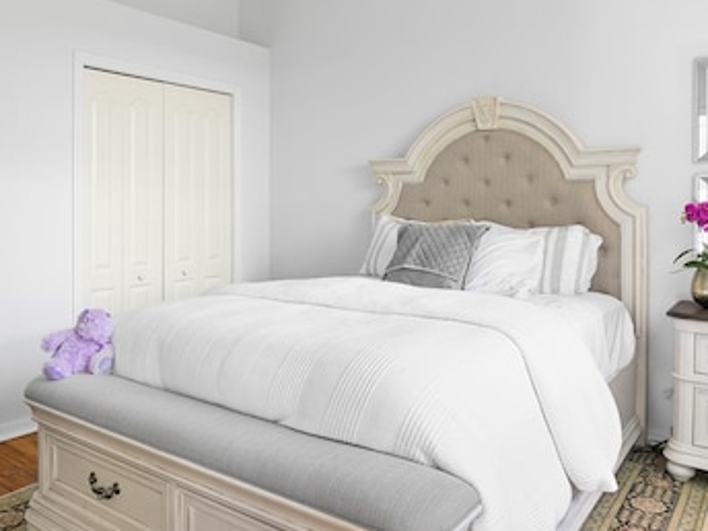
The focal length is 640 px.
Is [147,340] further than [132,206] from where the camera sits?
No

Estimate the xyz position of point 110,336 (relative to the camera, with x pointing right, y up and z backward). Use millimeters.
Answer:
(-861, -244, -2252)

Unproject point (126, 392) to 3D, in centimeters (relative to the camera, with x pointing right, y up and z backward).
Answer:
(-71, -39, -200)

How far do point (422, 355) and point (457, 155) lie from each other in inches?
83.1

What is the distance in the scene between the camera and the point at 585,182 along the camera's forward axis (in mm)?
3200

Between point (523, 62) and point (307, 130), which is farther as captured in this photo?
point (307, 130)

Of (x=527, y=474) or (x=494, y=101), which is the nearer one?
(x=527, y=474)

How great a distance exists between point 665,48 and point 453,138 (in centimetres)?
113

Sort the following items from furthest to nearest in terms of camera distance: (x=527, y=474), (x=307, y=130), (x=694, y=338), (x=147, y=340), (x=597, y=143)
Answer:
(x=307, y=130) > (x=597, y=143) > (x=694, y=338) > (x=147, y=340) > (x=527, y=474)

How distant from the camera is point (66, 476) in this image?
2073 millimetres

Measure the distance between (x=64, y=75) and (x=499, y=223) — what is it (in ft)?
7.90

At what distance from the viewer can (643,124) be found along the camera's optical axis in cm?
307

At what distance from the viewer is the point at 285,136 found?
4.39m

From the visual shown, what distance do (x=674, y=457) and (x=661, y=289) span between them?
2.51 ft

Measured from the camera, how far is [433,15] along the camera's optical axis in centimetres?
366

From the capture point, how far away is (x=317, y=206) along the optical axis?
4271 mm

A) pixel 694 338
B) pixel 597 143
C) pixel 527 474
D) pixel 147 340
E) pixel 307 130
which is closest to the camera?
pixel 527 474

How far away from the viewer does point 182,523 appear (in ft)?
5.74

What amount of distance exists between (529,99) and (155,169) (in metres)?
2.16

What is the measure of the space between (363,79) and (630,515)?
9.02ft

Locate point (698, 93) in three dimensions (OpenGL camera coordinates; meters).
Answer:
(1.56, 0.79, -2.91)

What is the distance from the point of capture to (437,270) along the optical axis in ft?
9.77

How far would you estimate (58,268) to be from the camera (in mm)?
3283
